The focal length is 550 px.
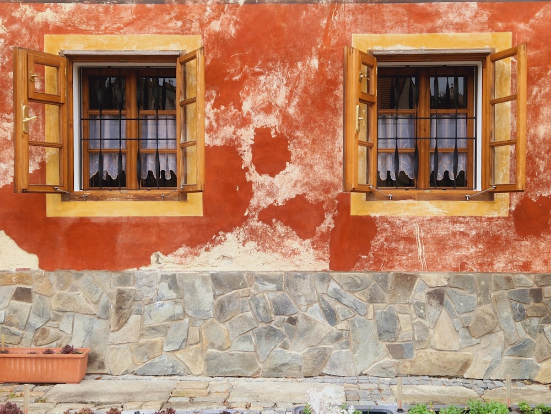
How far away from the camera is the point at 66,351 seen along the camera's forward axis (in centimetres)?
504

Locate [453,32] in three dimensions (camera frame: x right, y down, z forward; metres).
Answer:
(1.67, -1.63, 5.17)

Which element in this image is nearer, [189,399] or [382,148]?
[189,399]

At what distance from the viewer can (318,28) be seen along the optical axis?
205 inches

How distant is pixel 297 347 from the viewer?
520 cm

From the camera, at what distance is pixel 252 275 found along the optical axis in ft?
17.2

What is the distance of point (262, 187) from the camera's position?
5.26 m

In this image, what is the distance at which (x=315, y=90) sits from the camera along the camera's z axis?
206 inches

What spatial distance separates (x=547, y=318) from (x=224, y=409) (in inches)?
122

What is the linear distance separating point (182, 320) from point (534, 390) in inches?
129

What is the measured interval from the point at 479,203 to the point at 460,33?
1.61m

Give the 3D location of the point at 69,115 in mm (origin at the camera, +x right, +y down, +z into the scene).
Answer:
(-1968, -875, 5262)

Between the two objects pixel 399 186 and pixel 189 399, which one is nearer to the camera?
pixel 189 399

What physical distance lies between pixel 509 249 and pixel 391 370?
1594 mm

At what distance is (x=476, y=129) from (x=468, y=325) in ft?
6.16

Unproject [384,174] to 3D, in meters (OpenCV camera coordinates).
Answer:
(1.08, -0.33, 5.48)

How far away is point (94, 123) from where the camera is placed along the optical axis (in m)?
5.46

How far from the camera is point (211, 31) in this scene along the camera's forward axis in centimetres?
521

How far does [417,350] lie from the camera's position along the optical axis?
5.19 m

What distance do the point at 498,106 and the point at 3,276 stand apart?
16.2 feet
